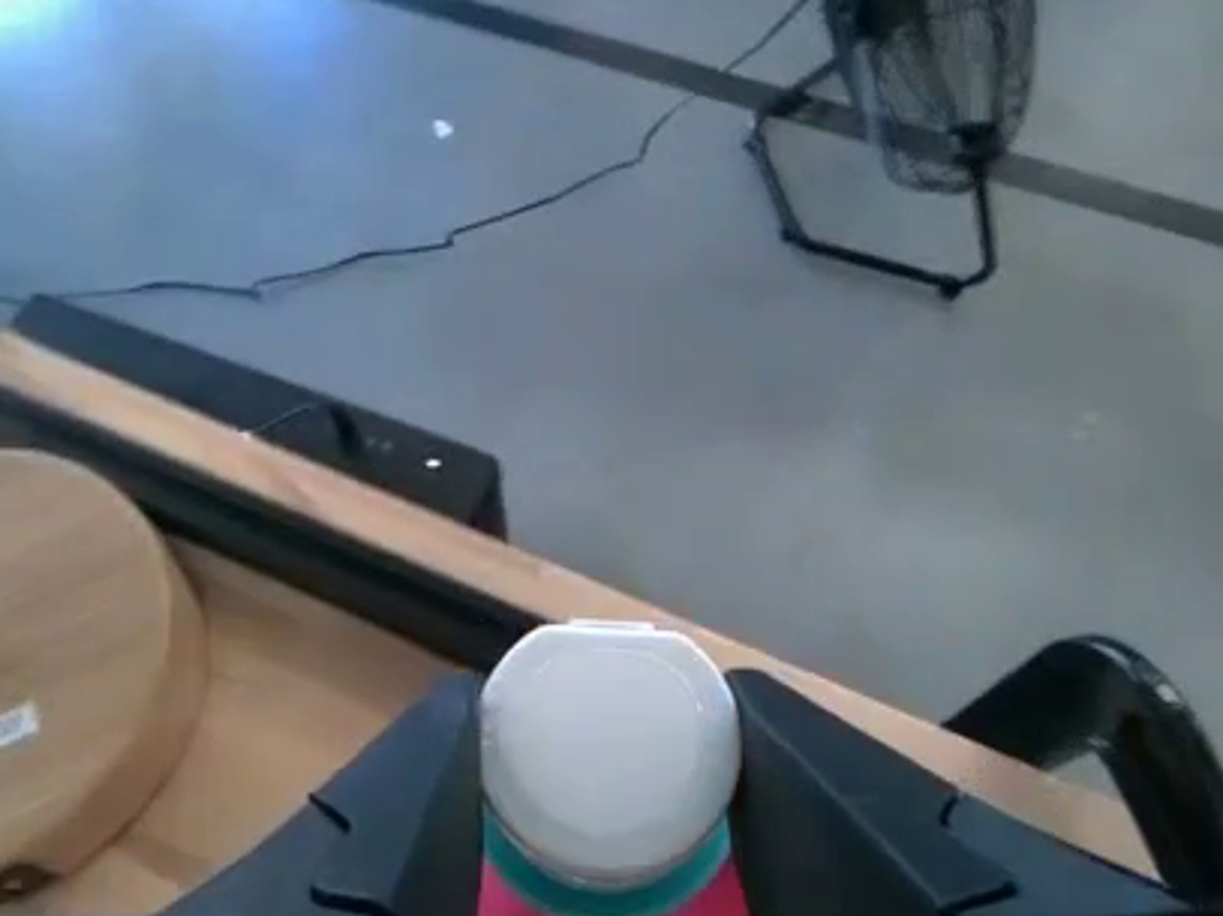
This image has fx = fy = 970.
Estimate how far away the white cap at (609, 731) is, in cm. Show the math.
True size ≈ 2.6 cm
Endpoints: (609, 623), (609, 887)
Apparent size = 887 - 623 = 264 px
Distance = focal length · true size / apparent size = 970 · 2.6 / 264 = 9.6 cm
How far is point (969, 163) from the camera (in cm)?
120.0
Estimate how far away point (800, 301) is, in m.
1.473
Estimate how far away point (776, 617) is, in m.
1.246
